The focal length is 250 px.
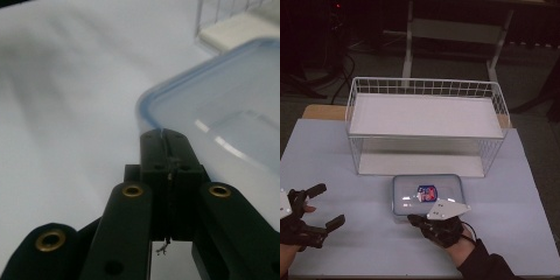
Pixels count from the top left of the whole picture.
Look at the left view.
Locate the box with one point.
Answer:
(261, 127)

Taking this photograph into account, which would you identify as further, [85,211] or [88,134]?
[88,134]

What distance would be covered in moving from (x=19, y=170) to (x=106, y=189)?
0.072 meters

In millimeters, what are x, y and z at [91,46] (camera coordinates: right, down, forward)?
(-58, -113, 303)

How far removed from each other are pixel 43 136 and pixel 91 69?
9.8 centimetres

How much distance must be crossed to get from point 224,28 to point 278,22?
0.063m

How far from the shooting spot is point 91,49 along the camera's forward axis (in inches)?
11.75

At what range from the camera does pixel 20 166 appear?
19.6 centimetres

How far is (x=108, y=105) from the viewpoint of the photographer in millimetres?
236

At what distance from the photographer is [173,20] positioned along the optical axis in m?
0.335

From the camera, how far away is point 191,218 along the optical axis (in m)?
0.079

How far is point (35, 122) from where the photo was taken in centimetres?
22.5

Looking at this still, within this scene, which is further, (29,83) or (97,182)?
(29,83)

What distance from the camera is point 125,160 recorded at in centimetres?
19.6

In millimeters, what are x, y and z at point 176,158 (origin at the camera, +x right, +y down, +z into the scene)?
(12, 6, 86)

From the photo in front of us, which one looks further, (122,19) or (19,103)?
(122,19)

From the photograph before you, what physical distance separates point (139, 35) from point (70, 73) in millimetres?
104

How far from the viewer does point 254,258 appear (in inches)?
1.94
